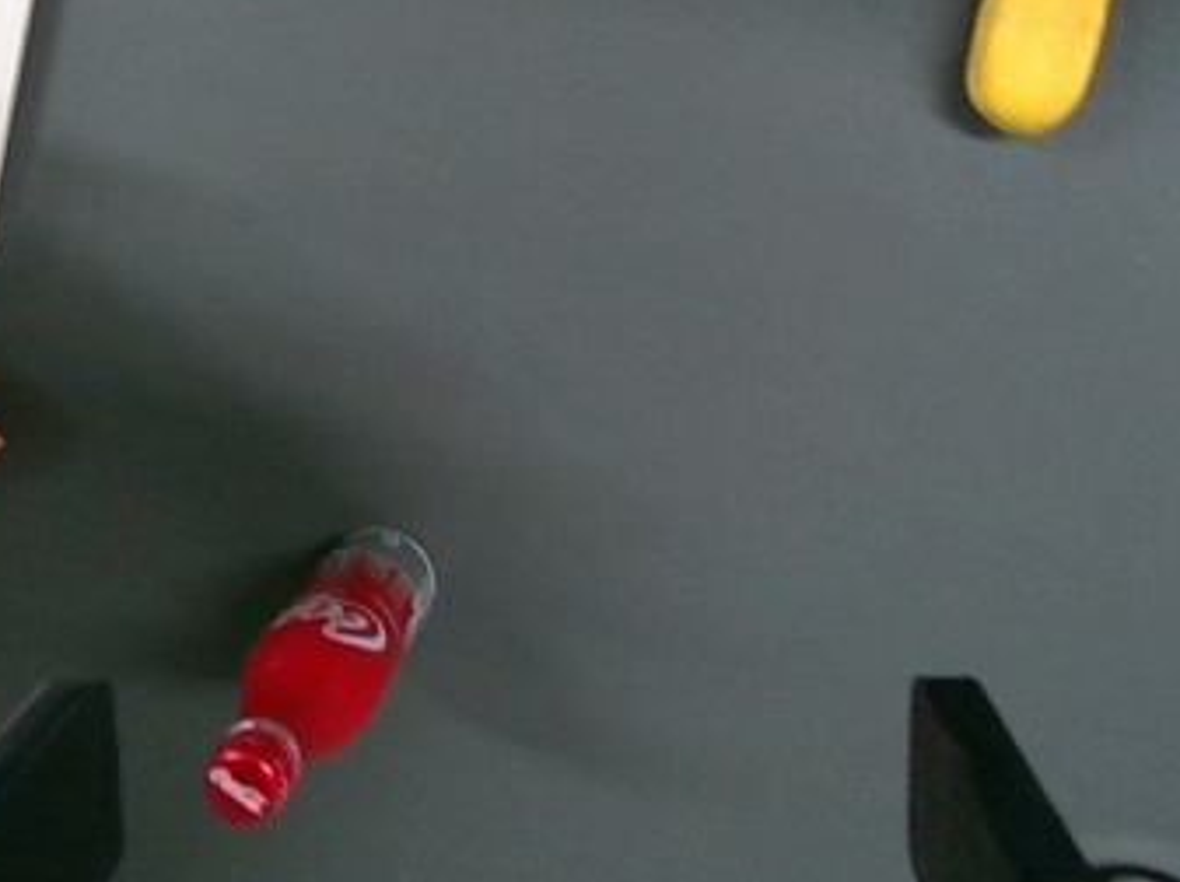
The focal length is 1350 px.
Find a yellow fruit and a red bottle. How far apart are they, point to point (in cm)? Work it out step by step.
Yellow fruit: pixel (1045, 5), depth ≈ 52.9 cm
Red bottle: pixel (323, 663), depth ≈ 50.3 cm
Difference in the image plane ≈ 37.5 cm
Depth difference = 52.9 - 50.3 = 2.6 cm
Distance = √(difference in the image plane² + depth difference²) = √(37.5² + 2.6²) = 37.6 cm
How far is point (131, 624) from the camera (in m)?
0.641
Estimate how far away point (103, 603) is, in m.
0.641
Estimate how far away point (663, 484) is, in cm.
61.4
